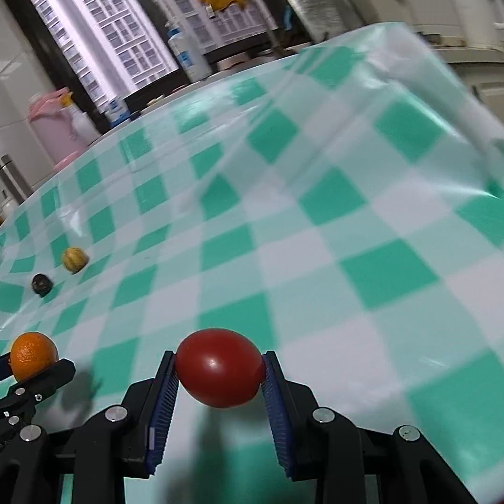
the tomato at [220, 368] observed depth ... 11 centimetres.
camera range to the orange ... 17 centimetres.
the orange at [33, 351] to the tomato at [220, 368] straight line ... 14 centimetres.
